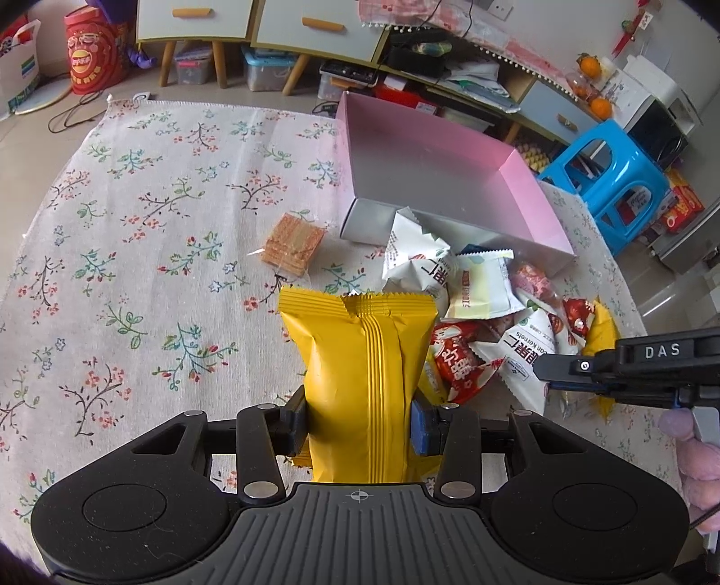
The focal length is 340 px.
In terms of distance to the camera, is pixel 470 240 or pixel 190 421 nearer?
pixel 190 421

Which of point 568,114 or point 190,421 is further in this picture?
point 568,114

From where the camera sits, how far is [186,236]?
0.775 feet

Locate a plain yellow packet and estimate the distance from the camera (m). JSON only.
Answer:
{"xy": [360, 383], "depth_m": 0.126}

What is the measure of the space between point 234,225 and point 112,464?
228 mm

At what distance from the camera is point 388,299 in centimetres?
15.0

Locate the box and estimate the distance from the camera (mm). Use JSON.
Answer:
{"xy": [450, 171], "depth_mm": 382}

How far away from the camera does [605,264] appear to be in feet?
1.43

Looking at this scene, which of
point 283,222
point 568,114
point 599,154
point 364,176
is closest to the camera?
point 283,222

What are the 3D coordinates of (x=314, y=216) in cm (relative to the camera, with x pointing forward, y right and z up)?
(28.5, -4.1, 8.2)

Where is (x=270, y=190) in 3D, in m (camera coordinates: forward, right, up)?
(0.284, -0.082, 0.109)

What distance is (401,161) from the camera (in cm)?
35.7

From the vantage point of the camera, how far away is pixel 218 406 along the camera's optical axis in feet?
0.62

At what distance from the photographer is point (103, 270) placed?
0.653 feet

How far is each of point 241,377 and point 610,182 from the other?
1.21 metres

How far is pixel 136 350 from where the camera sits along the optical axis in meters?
0.18

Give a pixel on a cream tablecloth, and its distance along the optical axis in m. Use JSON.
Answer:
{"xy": [134, 224], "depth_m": 0.225}

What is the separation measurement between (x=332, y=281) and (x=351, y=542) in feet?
0.72

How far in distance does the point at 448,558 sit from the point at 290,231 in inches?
9.25

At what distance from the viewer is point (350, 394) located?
12.5 cm
